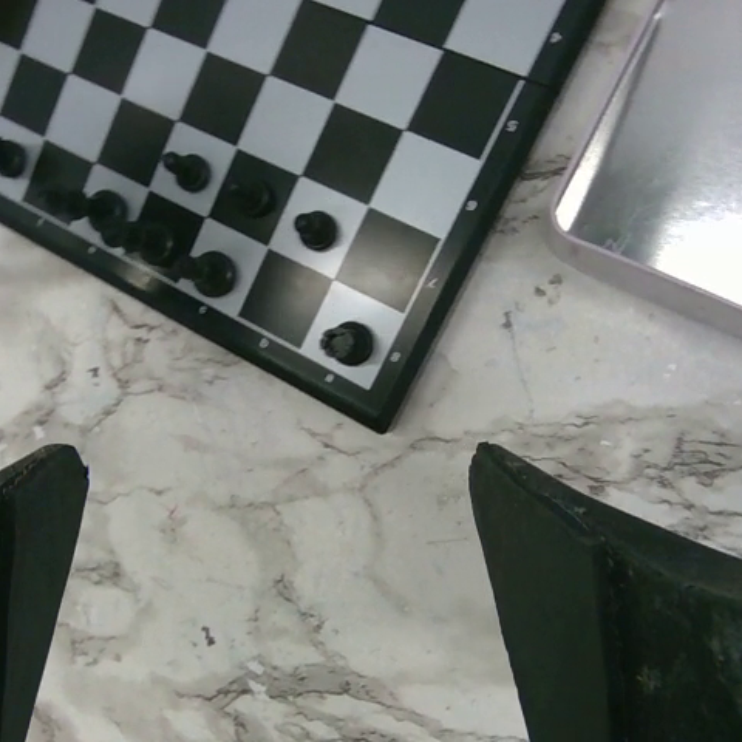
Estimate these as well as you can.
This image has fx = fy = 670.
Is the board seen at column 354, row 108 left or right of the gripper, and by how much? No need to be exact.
0.03 metres to the right, roughly.

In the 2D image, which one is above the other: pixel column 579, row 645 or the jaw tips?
In the 2D image, the jaw tips are above pixel column 579, row 645.

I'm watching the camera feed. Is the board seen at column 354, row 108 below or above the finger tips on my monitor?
The board seen at column 354, row 108 appears above the finger tips in the photo.

